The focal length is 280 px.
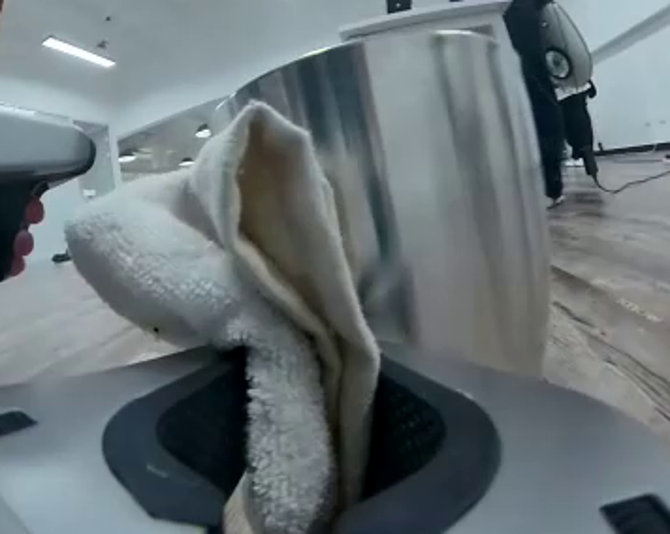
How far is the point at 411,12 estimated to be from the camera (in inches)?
26.24

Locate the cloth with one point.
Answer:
(258,262)

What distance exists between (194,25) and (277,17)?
5.154ft

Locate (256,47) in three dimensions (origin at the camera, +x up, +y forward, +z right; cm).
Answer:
(354.2, 360.9, -123.2)

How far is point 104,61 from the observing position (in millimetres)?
2684

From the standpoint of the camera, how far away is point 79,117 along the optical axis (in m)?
3.37

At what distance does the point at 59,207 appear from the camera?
325.2cm

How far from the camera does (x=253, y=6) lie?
10.656 feet

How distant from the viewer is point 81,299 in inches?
34.57

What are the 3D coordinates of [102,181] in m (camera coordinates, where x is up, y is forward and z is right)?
(1.437, 4.222, -4.465)

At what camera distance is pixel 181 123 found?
4.39 meters

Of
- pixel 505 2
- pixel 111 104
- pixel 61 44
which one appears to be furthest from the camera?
pixel 111 104

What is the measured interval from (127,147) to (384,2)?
5.71 m

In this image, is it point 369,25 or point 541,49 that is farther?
point 541,49

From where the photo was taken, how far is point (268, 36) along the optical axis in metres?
3.53

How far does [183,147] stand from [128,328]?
523.1 centimetres

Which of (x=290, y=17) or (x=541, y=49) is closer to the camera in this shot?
(x=541, y=49)

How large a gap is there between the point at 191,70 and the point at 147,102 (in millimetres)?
1103
